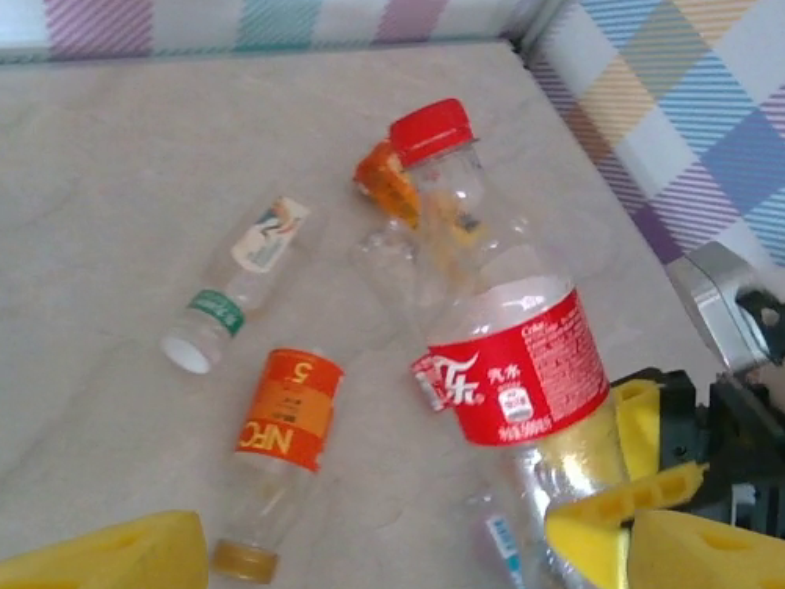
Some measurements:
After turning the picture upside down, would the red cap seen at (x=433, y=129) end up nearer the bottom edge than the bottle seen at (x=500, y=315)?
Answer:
yes
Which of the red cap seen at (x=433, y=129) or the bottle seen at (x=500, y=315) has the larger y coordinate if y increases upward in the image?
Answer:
the red cap
